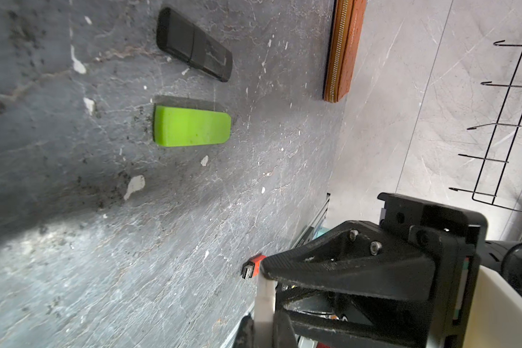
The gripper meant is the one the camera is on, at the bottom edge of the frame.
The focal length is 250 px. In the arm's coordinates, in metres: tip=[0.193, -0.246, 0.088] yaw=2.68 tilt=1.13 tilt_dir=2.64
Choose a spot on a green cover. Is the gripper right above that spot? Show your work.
Green cover: at (181, 126)
Going straight down, the gripper lands at: (125, 266)
Gap right in the picture ≈ 0.041 m
Gap up in the picture ≈ 0.057 m
Picture right, in the arm's axes = (cos(yaw), sin(yaw)) = (cos(2.68), sin(2.68)) = (-0.895, 0.445)
Picture up, in the arm's axes = (-sin(yaw), cos(yaw)) = (-0.445, -0.895)
Move = gap right × picture right + gap up × picture up = 0.041 × (-0.895, 0.445) + 0.057 × (-0.445, -0.895) = (-0.062, -0.033) m
Target = tip + move = (0.193, -0.246) + (-0.062, -0.033) = (0.131, -0.279) m
Distance to move = √((-0.062)² + (-0.033)²) = 0.070 m
Lined up (within 0.02 m)? 0.070 ≥ 0.02, so no
